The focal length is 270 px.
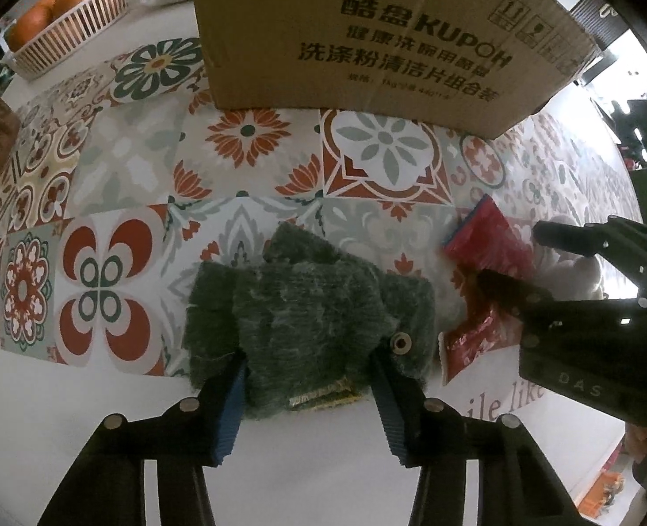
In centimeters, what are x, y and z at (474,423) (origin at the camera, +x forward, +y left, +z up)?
(6.5, -4.9, -4.9)

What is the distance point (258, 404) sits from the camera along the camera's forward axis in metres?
0.10

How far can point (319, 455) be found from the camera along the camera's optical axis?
0.13m

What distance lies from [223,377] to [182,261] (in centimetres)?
7.6

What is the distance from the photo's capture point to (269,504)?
0.12m

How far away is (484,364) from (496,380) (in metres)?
0.02

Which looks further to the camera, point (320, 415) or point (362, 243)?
point (362, 243)

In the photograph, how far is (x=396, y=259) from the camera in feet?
0.51

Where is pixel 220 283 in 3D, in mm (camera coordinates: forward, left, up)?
(122, 49, -9)

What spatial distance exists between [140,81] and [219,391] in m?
0.25

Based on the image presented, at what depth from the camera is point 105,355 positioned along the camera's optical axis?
11.6 cm

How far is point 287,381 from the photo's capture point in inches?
4.11

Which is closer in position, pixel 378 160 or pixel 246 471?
pixel 246 471

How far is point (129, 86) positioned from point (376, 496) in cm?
36.9

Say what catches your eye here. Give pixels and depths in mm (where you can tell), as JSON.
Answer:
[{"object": "green mitten", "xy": [305, 311], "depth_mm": 114}, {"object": "cardboard box", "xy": [380, 50]}, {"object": "table", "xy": [323, 493], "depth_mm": 122}]

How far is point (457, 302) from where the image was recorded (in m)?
0.16

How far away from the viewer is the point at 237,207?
0.480 feet
